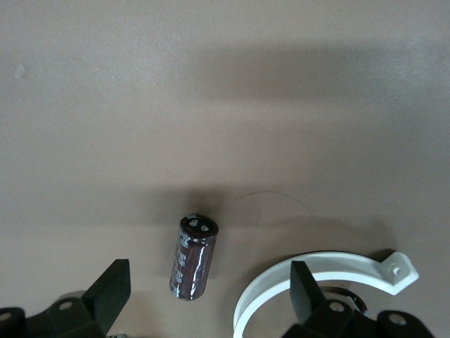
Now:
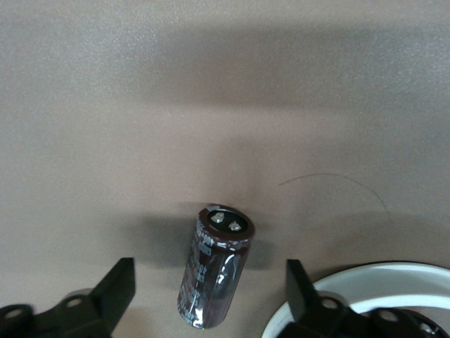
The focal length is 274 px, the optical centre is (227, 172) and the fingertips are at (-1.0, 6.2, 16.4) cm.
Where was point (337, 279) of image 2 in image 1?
[283, 265]
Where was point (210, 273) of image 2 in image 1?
[189, 260]
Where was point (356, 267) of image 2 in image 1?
[295, 256]
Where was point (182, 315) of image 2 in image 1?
[172, 291]
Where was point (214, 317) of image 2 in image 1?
[195, 291]
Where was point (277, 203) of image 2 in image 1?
[235, 212]
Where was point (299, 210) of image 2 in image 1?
[251, 215]
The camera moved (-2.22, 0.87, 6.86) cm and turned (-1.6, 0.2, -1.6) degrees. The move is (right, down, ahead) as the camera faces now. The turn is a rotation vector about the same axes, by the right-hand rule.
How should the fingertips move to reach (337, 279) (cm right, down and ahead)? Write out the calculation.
In image 1: (283, 265)
Lens distortion: small
Corrected for the turn = (283, 265) rotated by (1.6, -0.2, 1.6) degrees = (279, 258)
Disparity in x = 279 - 337 = -58 px
Pixels from centre = 279 - 227 = 52 px
Depth = (focal length × move right - pixels from centre × move ahead) / disparity = (274 × (-2.22) - 52 × 6.86) / (-58) = (-608.28 - 356.72) / (-58) = -965 / (-58) = 16.6 cm
Right of the camera = (x - centre x) × depth / focal length = (337 - 227) × 16.6 / 274 = 6.7 cm
Down from the camera = (y - centre y) × depth / focal length = (279 - 172) × 16.6 / 274 = 6.5 cm
Offset = (right, down, depth) - fingertips = (6.7, 6.5, 16.6) - (-1.0, 6.2, 16.4) = (7.7, 0.3, 0.2) cm
Between the fingers? no
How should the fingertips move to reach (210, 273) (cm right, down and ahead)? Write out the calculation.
In image 1: (189, 260)
Lens distortion: small
Corrected for the turn = (189, 260) rotated by (1.6, -0.2, 1.6) degrees = (186, 251)
Disparity in x = 186 - 210 = -24 px
Pixels from centre = 186 - 227 = -41 px
Depth = (focal length × move right - pixels from centre × move ahead) / disparity = (274 × (-2.22) - (-41) × 6.86) / (-24) = (-608.28 - (-281.26)) / (-24) = -327.02 / (-24) = 13.6 cm
Right of the camera = (x - centre x) × depth / focal length = (210 - 227) × 13.6 / 274 = -0.8 cm
Down from the camera = (y - centre y) × depth / focal length = (273 - 172) × 13.6 / 274 = 5.0 cm
Offset = (right, down, depth) - fingertips = (-0.8, 5.0, 13.6) - (-1.0, 6.2, 16.4) = (0.2, -1.2, -2.8) cm
Between the fingers? maybe
